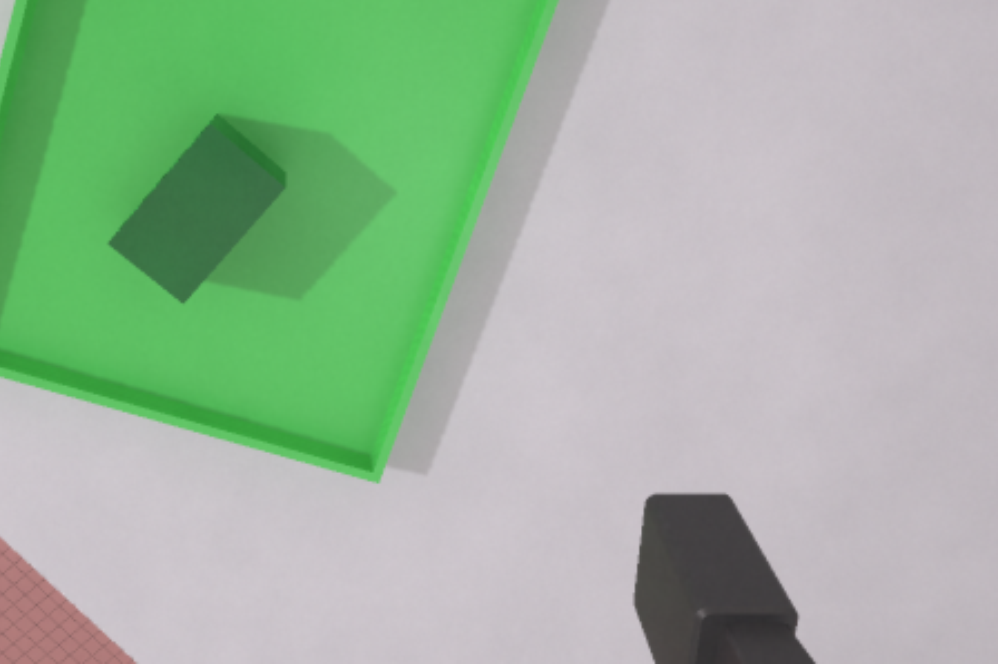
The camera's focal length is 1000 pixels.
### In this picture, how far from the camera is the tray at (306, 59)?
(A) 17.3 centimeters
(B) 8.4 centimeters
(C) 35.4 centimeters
C

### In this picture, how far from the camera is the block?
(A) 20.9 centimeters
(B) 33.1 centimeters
B

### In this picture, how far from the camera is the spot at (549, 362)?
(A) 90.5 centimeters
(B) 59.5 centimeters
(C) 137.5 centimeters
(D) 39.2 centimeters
D

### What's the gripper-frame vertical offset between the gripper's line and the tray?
up 0.7 centimeters

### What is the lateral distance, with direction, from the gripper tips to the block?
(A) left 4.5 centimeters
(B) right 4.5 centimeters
A

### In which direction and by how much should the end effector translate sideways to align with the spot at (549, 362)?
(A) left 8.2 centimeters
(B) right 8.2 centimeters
B

